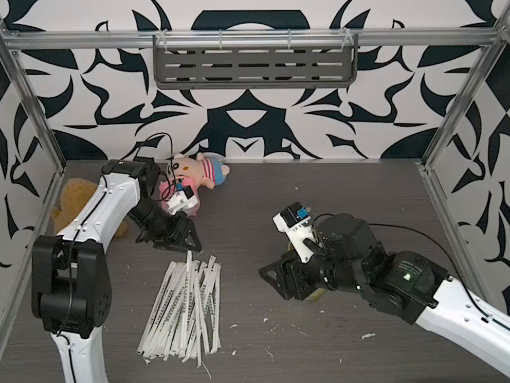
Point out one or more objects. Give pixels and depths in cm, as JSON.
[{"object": "eleventh wrapped white straw", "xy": [216, 343], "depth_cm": 86.6}]
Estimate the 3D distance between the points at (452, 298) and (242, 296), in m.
0.540
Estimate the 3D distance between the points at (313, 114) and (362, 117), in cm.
14.5
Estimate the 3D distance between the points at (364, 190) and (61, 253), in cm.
89.3
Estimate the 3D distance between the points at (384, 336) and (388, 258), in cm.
41.7
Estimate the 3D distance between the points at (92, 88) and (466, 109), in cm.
104.3
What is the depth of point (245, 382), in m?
0.830
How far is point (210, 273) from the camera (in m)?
0.975
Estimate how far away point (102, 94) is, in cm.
108.6
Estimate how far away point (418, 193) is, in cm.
117.3
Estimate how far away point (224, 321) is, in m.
0.909
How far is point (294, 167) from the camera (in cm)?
125.1
